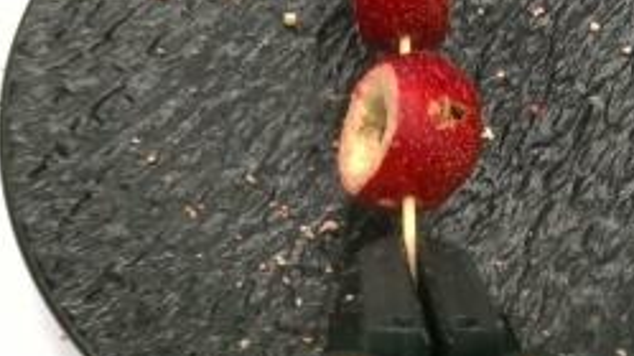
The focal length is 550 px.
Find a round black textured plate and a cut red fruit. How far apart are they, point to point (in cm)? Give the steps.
Round black textured plate: at (632, 217), depth ≈ 14.3 cm
Cut red fruit: at (411, 125), depth ≈ 9.5 cm
Offset in the image plane ≈ 6.4 cm
Depth offset = 14.3 − 9.5 = 4.8 cm
Straight-line distance = √(offset in the image plane² + depth offset²) = √(6.4² + 4.8²) = 8.0 cm
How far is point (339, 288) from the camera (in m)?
0.133
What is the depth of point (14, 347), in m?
0.135
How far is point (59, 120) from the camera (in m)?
0.135
